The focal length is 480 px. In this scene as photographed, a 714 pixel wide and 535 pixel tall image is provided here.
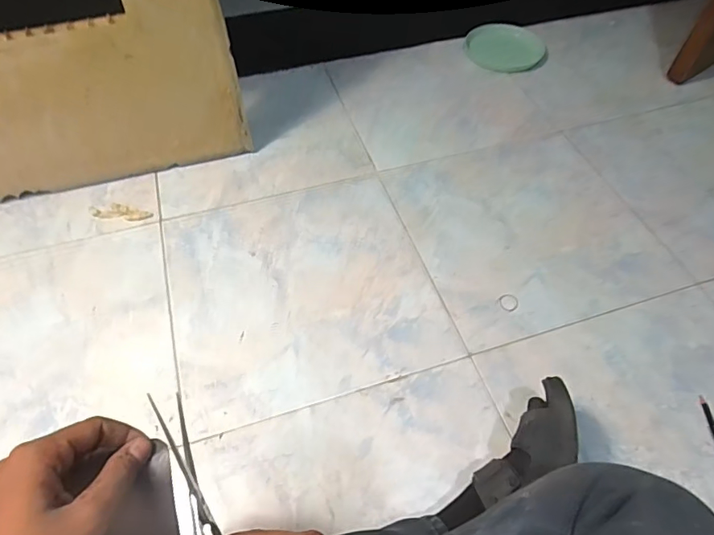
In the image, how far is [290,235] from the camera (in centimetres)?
80.1

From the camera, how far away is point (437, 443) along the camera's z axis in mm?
606

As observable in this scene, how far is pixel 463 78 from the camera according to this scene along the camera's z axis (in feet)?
3.489

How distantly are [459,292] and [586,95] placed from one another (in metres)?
0.588

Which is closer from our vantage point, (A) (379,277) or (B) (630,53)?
(A) (379,277)

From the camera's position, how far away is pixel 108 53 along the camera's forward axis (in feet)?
2.336

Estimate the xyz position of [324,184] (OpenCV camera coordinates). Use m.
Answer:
(-0.060, -0.152, 0.875)

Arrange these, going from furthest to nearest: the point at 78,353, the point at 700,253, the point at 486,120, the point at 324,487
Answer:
the point at 486,120
the point at 700,253
the point at 78,353
the point at 324,487

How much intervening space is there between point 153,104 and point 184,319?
0.365m

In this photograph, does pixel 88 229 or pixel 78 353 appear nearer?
pixel 78 353

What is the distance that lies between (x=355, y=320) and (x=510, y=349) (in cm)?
22.5

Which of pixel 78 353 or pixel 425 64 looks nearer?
pixel 78 353

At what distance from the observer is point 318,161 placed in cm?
90.5

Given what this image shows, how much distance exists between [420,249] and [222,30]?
0.461 m

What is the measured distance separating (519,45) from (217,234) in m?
0.827

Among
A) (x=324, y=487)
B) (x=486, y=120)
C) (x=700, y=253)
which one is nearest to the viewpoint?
(x=324, y=487)

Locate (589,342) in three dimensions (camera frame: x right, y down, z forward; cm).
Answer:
(33.5, 10.8, 68.9)

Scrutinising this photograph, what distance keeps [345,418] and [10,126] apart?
0.687 meters

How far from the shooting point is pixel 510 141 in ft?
3.078

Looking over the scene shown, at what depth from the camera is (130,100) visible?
0.774 metres

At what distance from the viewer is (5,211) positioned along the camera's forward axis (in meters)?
0.826

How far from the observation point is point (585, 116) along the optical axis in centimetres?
97.6

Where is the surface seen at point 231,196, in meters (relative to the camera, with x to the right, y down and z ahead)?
(-0.224, -0.127, 0.852)
